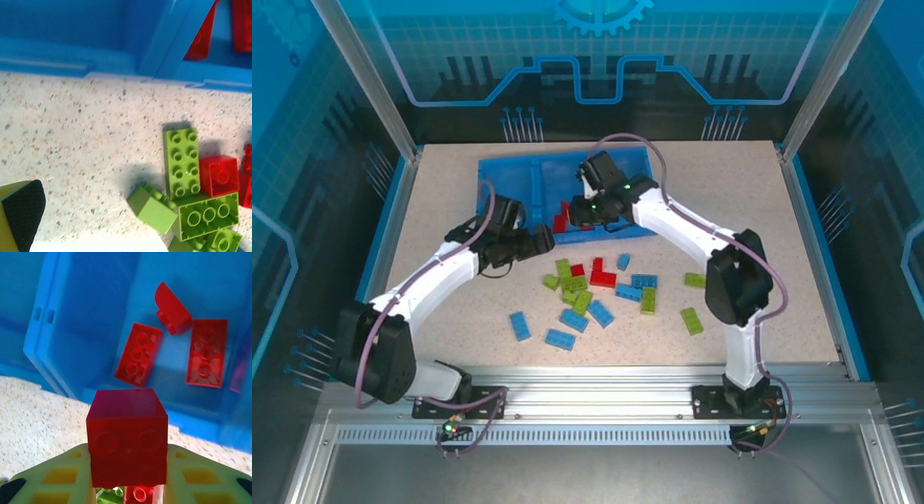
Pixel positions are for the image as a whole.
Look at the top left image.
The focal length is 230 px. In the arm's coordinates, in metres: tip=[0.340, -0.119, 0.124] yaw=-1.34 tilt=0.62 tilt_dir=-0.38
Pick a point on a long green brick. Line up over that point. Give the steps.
Long green brick: at (180, 163)
Where the gripper would land: (104, 151)
Offset right in the image ≈ 0.068 m
Offset up in the image ≈ -0.013 m
Image right, in the arm's axes = (cos(yaw), sin(yaw)) = (cos(-1.34), sin(-1.34)) = (0.229, -0.973)
Image up, in the arm's axes = (-sin(yaw), cos(yaw)) = (0.973, 0.229)
Move = offset right × image right + offset up × image up = 0.068 × (0.229, -0.973) + (-0.013) × (0.973, 0.229) = (0.003, -0.069) m
New position = tip + move = (0.340, -0.119) + (0.003, -0.069) = (0.343, -0.188) m
Distance to move = √(0.003² + (-0.069)²) = 0.069 m
Lined up already (within 0.02 m)? 0.069 ≥ 0.02, so no
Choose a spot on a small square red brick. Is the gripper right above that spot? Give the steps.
Small square red brick: at (219, 175)
Where the gripper would land: (104, 151)
Offset right in the image ≈ 0.101 m
Offset up in the image ≈ -0.024 m
Image right, in the arm's axes = (cos(yaw), sin(yaw)) = (cos(-1.34), sin(-1.34)) = (0.229, -0.973)
Image up, in the arm's axes = (-sin(yaw), cos(yaw)) = (0.973, 0.229)
Move = offset right × image right + offset up × image up = 0.101 × (0.229, -0.973) + (-0.024) × (0.973, 0.229) = (0.000, -0.104) m
New position = tip + move = (0.340, -0.119) + (0.000, -0.104) = (0.340, -0.223) m
Distance to move = √(0.000² + (-0.104)²) = 0.104 m
Lined up (within 0.02 m)? 0.104 ≥ 0.02, so no
